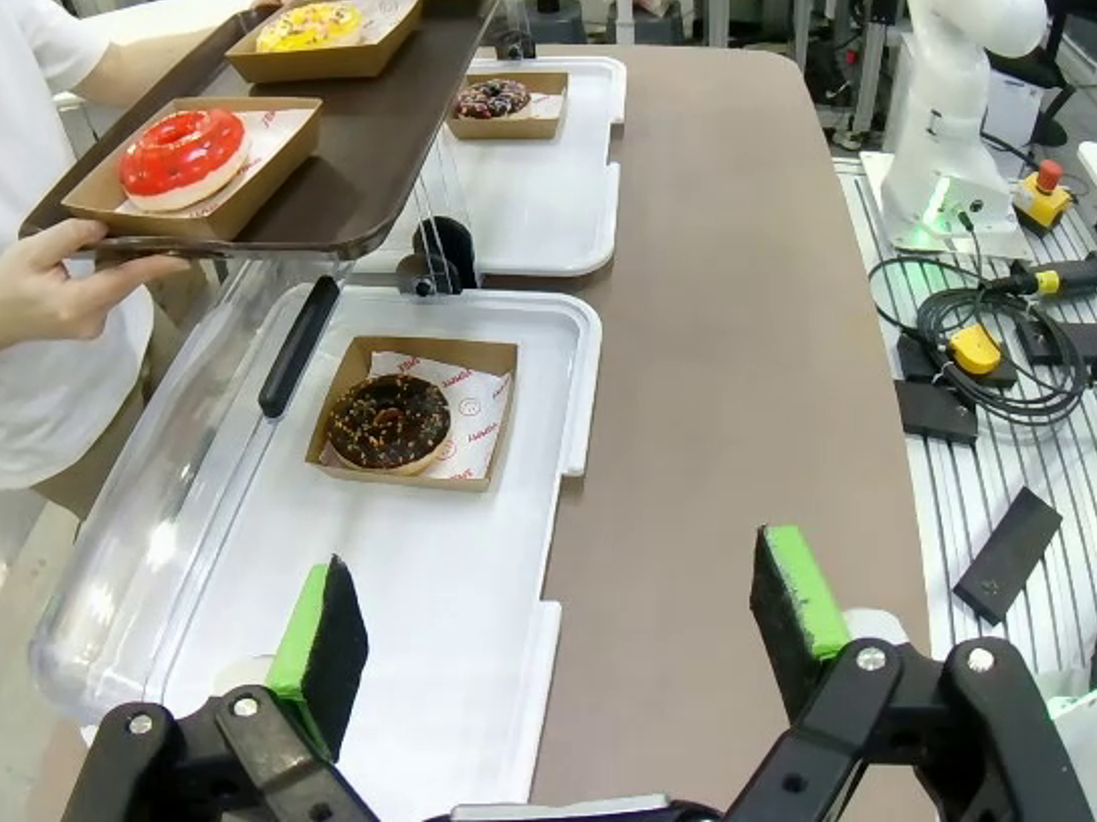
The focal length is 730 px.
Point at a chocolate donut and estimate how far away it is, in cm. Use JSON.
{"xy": [390, 427], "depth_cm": 54.5}
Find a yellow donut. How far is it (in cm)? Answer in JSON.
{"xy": [314, 25], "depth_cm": 56.2}
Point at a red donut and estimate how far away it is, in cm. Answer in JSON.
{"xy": [188, 154], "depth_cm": 41.6}
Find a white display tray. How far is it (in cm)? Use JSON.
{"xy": [538, 196], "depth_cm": 75.6}
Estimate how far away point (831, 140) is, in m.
2.346
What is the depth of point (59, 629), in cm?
30.5
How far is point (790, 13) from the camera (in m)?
2.024
